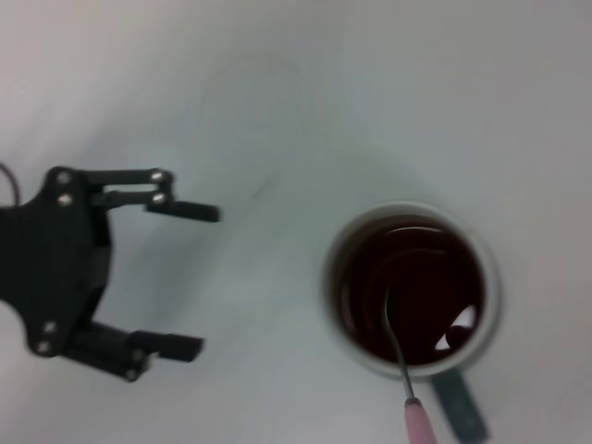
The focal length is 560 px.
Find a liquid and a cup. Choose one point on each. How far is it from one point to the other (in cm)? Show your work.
Liquid: pixel (412, 259), depth ≈ 33.0 cm
Cup: pixel (453, 393), depth ≈ 31.4 cm
Gap across the image ≈ 7.6 cm
Depth gap = 33.0 - 31.4 = 1.6 cm
Distance = sqrt(gap across the image^2 + depth gap^2) = sqrt(7.6^2 + 1.6^2) = 7.8 cm
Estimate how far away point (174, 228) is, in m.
0.378
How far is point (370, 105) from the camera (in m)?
0.360
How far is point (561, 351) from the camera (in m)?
0.305
